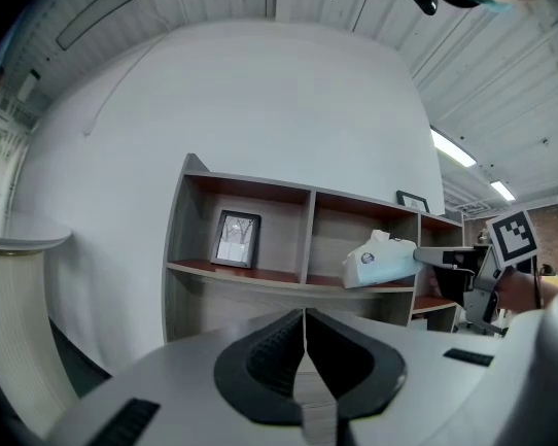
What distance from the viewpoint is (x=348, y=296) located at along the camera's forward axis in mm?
416

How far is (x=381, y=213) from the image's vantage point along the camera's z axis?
0.393 meters

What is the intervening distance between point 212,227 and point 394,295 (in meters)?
0.583

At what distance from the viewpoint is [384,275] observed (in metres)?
0.219

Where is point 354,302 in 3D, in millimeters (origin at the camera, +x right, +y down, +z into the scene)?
(232, 250, 415)

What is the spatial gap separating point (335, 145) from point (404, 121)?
45.8cm

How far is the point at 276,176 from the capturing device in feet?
1.551

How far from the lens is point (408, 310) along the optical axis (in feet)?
0.964

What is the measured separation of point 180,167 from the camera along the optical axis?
0.485 meters

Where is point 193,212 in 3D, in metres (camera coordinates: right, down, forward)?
(-0.234, -0.029, 0.404)

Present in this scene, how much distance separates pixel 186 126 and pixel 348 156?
61.4 centimetres

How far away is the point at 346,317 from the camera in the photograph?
86mm

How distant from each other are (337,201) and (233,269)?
311 millimetres

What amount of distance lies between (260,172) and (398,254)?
1.393 feet

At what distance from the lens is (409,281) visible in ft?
1.040

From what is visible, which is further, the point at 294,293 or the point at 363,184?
the point at 363,184

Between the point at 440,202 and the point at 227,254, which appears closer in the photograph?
the point at 227,254

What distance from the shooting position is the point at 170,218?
0.323 meters

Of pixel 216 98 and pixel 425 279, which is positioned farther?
pixel 216 98

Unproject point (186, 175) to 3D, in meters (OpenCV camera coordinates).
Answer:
(-0.220, -0.112, 0.343)

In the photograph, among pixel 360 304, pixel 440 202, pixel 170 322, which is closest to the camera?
pixel 170 322

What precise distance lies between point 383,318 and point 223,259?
0.522 m

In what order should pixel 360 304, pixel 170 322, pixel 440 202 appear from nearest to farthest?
1. pixel 170 322
2. pixel 360 304
3. pixel 440 202
